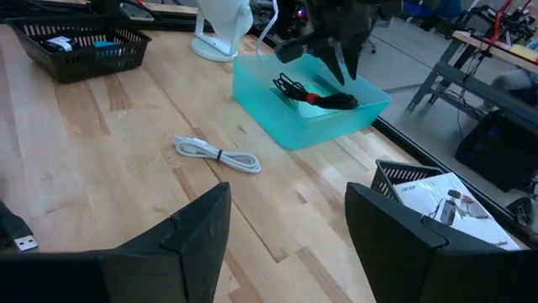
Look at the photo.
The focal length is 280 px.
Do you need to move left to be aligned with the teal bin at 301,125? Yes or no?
no
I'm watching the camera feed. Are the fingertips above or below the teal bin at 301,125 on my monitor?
below
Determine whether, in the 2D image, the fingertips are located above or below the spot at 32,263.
above
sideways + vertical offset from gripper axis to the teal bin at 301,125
0.04 m to the right and 0.05 m down
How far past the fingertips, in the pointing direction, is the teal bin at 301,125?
approximately 0.27 m
